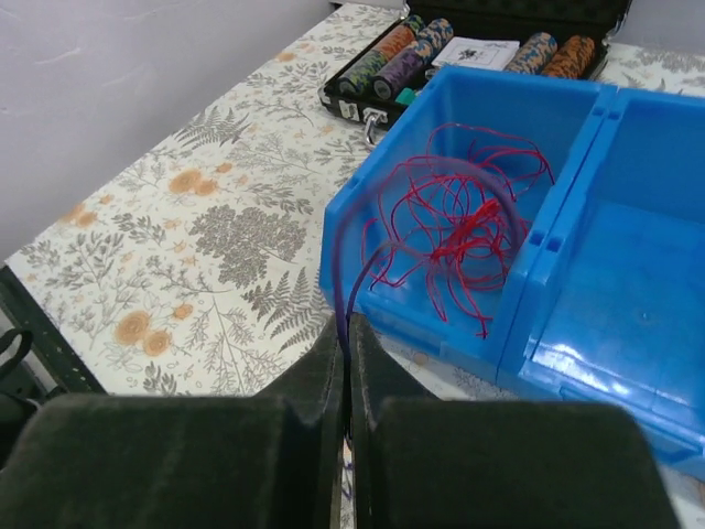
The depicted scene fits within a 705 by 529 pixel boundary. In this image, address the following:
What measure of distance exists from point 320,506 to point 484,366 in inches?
10.02

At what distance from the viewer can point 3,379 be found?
0.426 m

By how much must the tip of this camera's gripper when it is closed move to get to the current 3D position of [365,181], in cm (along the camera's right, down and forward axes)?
(1.1, -8.8, 19.0)

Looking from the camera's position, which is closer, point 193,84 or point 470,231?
point 470,231

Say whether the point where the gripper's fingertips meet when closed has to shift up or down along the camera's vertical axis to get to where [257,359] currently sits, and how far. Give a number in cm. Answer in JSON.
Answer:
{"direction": "down", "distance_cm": 6.3}

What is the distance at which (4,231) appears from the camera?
1.932ft

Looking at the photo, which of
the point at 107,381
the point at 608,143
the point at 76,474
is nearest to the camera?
the point at 76,474

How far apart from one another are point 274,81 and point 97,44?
0.246 m

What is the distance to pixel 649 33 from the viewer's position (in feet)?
1.746

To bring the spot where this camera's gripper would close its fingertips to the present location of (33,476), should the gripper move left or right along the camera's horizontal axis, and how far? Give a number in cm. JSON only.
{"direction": "left", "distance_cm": 2.1}

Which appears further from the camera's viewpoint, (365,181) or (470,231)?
(470,231)

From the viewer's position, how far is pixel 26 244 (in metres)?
0.615

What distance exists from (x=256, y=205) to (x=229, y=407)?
0.502m

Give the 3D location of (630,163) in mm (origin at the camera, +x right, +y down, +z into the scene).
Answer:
(238, -91, 367)

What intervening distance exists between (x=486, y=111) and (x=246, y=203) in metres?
0.288

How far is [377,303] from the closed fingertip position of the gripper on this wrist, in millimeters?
187

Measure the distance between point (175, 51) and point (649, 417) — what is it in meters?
0.741

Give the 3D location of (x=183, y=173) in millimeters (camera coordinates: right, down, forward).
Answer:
(-231, -130, 588)

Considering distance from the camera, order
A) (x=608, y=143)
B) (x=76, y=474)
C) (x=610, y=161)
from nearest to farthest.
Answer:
(x=76, y=474) → (x=608, y=143) → (x=610, y=161)

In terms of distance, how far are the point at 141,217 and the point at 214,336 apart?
23.0 cm

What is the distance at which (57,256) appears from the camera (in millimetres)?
540

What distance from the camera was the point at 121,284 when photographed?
1.591ft

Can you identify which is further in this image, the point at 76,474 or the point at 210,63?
the point at 210,63

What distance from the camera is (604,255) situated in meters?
0.375

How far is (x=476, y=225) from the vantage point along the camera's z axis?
40.2 centimetres

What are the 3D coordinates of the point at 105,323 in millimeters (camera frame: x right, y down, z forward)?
(-263, 58, 457)

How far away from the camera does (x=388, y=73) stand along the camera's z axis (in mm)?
545
